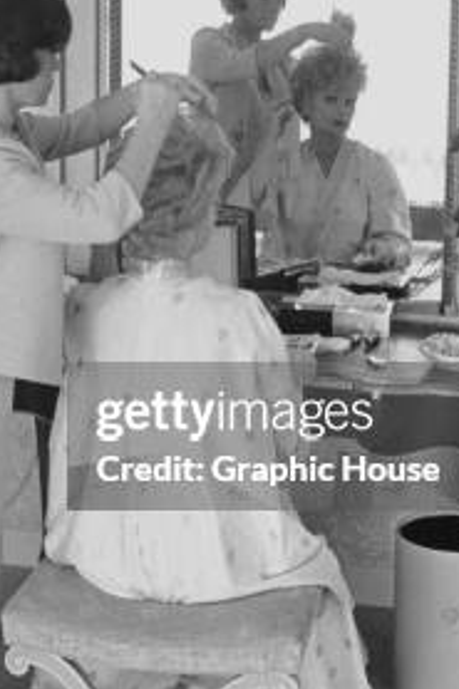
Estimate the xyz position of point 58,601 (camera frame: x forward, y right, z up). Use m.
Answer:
(3.04, -0.30, -0.45)

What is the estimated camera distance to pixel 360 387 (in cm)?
365

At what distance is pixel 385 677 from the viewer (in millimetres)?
3945

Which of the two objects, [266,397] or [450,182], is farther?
[450,182]

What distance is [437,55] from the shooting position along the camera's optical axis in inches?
157

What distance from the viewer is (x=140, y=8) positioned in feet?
13.5

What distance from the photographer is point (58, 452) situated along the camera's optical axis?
317cm

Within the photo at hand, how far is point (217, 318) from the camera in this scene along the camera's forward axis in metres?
2.96

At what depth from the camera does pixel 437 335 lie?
12.8 ft

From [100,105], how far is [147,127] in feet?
1.54

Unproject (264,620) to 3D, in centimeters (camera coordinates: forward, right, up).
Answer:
(297, 6, -48)

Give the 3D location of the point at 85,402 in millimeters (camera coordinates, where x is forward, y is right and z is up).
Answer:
(3134, -267, -107)

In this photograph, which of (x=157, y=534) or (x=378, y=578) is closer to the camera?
(x=157, y=534)

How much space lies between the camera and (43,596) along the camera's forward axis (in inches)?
120

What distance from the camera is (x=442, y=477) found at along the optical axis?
443 cm

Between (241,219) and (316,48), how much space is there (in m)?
0.45

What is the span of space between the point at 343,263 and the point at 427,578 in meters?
0.80

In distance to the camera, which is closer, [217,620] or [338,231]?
[217,620]

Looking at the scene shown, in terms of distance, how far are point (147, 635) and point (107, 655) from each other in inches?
3.2

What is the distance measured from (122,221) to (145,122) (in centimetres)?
21

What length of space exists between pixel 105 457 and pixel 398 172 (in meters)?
1.29
